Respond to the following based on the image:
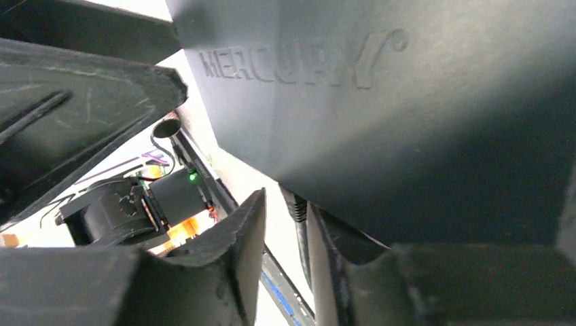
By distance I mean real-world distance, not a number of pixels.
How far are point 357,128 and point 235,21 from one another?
2.16 inches

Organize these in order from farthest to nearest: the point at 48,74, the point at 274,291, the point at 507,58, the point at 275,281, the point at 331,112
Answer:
1. the point at 274,291
2. the point at 275,281
3. the point at 48,74
4. the point at 331,112
5. the point at 507,58

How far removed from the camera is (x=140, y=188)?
35.5cm

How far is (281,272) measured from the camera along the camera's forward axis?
28.8 centimetres

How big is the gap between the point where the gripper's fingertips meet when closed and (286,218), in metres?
0.062

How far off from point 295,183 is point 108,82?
0.074 meters

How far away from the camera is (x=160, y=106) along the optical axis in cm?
11.1

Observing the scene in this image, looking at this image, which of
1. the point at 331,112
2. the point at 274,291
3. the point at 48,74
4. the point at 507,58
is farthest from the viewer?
the point at 274,291

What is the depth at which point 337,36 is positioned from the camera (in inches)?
2.17

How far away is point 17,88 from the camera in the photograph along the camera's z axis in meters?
0.093

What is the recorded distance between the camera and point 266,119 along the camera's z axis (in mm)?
103

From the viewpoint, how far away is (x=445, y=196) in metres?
0.053

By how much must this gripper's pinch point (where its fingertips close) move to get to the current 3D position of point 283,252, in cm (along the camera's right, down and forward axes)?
(-0.2, 5.9, 10.3)

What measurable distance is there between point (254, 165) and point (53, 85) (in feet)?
0.257

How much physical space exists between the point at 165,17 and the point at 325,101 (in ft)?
0.731

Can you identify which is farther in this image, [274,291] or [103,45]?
[274,291]

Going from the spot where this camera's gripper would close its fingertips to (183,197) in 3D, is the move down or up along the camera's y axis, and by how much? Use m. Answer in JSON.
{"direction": "down", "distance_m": 0.025}

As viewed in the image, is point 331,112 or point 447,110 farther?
point 331,112

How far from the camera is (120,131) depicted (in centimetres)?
11.2

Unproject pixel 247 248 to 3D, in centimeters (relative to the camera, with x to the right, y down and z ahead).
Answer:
(-1.2, 2.4, 8.3)

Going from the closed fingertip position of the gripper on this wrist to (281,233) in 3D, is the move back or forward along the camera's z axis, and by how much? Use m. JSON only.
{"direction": "forward", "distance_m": 0.083}

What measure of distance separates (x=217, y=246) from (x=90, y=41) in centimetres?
13.0

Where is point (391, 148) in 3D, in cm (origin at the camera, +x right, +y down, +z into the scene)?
(2.0, -0.3, 5.7)

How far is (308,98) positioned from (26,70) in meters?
0.089

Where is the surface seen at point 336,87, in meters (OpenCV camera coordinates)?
(0.010, -0.016, 0.062)

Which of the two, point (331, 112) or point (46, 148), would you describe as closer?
point (331, 112)

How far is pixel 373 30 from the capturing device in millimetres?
48
